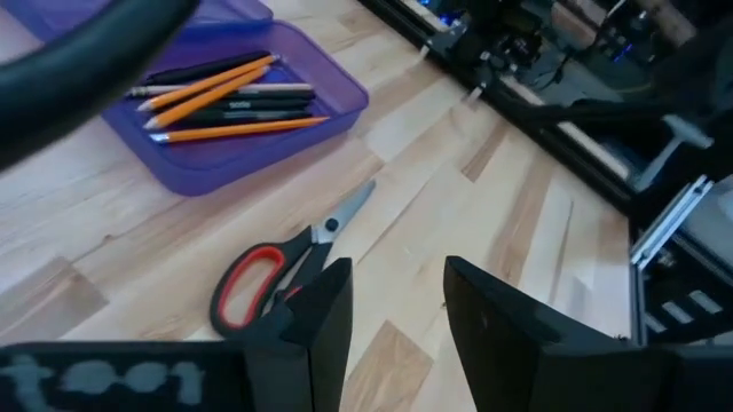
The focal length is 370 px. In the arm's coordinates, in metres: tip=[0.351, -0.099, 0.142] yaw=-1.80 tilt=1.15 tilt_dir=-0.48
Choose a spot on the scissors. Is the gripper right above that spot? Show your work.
Scissors: at (286, 258)
Going straight down, the gripper lands at: (256, 400)
Offset right in the image ≈ 0.000 m
Offset up in the image ≈ 0.089 m
Image right, in the arm's axes = (cos(yaw), sin(yaw)) = (cos(-1.80), sin(-1.80)) = (-0.227, -0.974)
Image up, in the arm's axes = (-sin(yaw), cos(yaw)) = (0.974, -0.227)
Move = offset right · image right + offset up · image up = 0.000 · (-0.227, -0.974) + 0.089 · (0.974, -0.227) = (0.087, -0.020) m
Target = tip + move = (0.351, -0.099) + (0.087, -0.020) = (0.438, -0.119) m
Distance to move = √(0.087² + (-0.020)²) = 0.089 m
Lined up (within 0.02 m)? 0.089 ≥ 0.02, so no
